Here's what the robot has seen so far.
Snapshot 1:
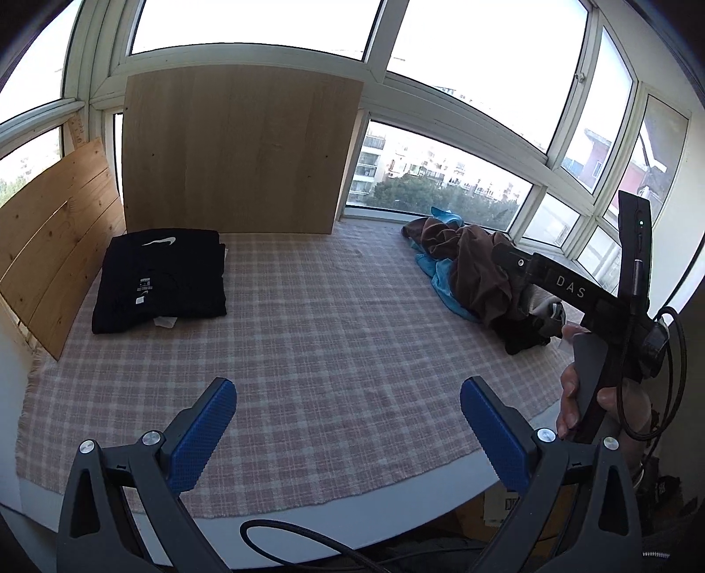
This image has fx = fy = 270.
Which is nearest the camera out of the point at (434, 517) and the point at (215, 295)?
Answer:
The point at (434, 517).
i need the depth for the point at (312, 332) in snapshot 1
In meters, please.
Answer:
0.451 meters.
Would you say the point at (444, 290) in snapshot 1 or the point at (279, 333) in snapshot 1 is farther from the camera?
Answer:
The point at (444, 290) in snapshot 1.
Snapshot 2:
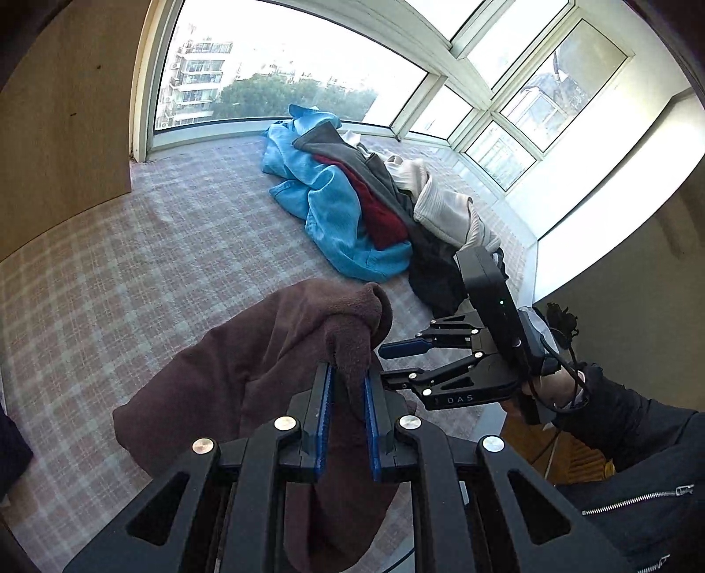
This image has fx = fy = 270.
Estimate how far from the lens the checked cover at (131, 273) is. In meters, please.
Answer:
0.231 meters.
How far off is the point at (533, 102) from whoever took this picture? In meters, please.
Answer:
0.951 meters.
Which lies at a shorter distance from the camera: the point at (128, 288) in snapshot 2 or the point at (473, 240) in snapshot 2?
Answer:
The point at (128, 288) in snapshot 2.
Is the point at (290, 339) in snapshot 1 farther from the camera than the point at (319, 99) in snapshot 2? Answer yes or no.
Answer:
No.
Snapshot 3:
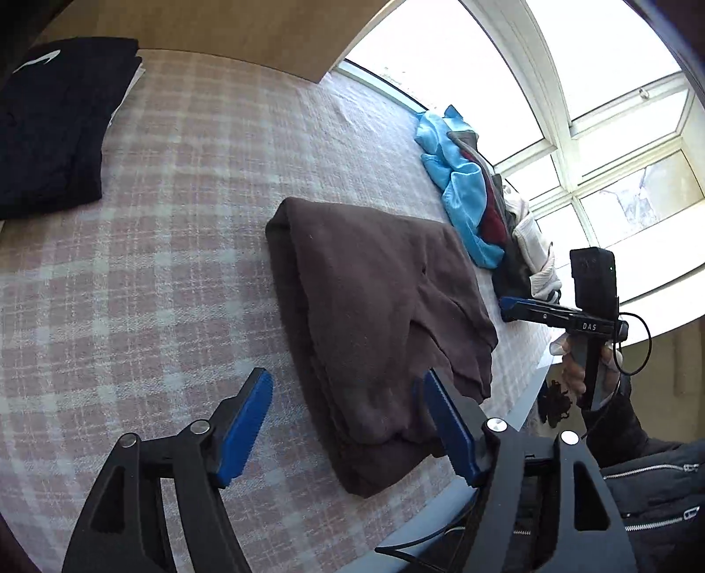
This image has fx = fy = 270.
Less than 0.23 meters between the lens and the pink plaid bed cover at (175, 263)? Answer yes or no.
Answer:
Yes.
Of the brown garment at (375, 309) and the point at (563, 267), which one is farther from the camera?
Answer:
The point at (563, 267).
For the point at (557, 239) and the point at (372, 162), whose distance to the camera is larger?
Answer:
The point at (557, 239).
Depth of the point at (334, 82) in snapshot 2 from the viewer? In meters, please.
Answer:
0.531 meters.
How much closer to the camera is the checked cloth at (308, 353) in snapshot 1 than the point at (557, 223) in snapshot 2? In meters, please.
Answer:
0.728 meters.
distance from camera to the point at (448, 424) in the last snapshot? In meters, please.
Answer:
0.083 meters.
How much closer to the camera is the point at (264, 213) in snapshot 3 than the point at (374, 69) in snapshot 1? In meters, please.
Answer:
0.266 meters.
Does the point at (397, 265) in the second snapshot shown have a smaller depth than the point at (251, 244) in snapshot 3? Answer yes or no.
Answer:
No.
